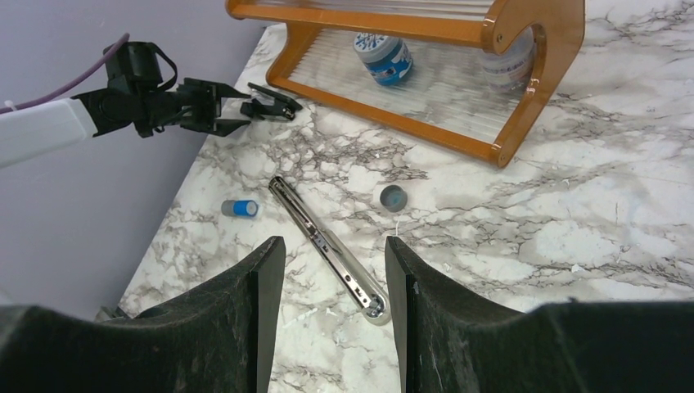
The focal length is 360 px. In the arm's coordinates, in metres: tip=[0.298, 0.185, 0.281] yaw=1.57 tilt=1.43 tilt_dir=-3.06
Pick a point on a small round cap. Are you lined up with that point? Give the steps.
Small round cap: pixel (394, 196)
Where the gripper would land if it went straight down: (482, 337)
Gap right in the picture ≈ -0.076 m
Gap up in the picture ≈ 0.179 m
Picture right, in the arm's axes = (cos(yaw), sin(yaw)) = (cos(1.57), sin(1.57)) = (0.001, 1.000)
Picture up, in the arm's axes = (-sin(yaw), cos(yaw)) = (-1.000, 0.001)
Move = gap right · picture right + gap up · picture up = -0.076 · (0.001, 1.000) + 0.179 · (-1.000, 0.001) = (-0.179, -0.076) m
New position = tip + move = (0.298, 0.185) + (-0.179, -0.076) = (0.119, 0.109) m
Length of the move = √((-0.179)² + (-0.076)²) = 0.194 m
Lined up (within 0.02 m)? 0.194 ≥ 0.02, so no
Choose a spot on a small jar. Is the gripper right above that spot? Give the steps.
Small jar: pixel (506, 69)
Where the gripper would land if it went straight down: (482, 337)
Gap right in the picture ≈ 0.092 m
Gap up in the picture ≈ 0.259 m
Picture right, in the arm's axes = (cos(yaw), sin(yaw)) = (cos(1.57), sin(1.57)) = (0.001, 1.000)
Picture up, in the arm's axes = (-sin(yaw), cos(yaw)) = (-1.000, 0.001)
Move = gap right · picture right + gap up · picture up = 0.092 · (0.001, 1.000) + 0.259 · (-1.000, 0.001) = (-0.259, 0.092) m
New position = tip + move = (0.298, 0.185) + (-0.259, 0.092) = (0.039, 0.277) m
Length of the move = √((-0.259)² + 0.092²) = 0.275 m
Lined up (within 0.02 m)? 0.275 ≥ 0.02, so no
